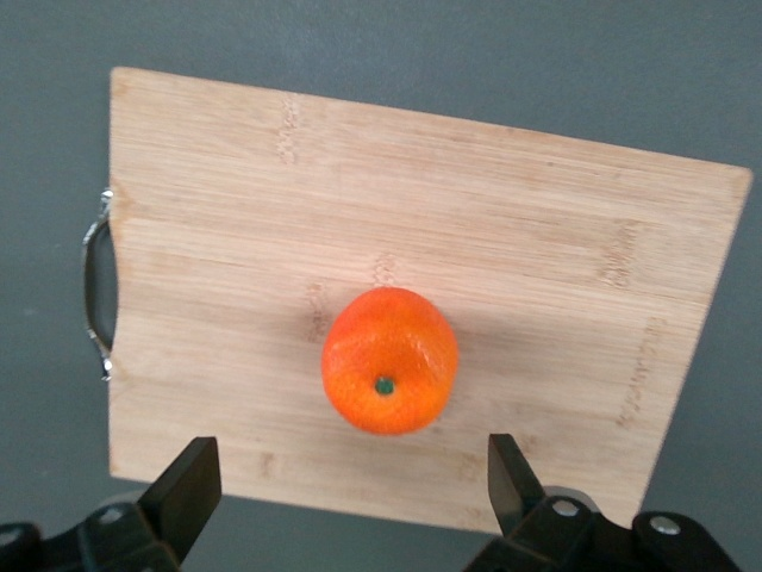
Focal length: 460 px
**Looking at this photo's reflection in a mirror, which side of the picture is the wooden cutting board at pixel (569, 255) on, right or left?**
left

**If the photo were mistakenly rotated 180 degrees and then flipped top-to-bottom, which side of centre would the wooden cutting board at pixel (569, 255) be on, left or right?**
left

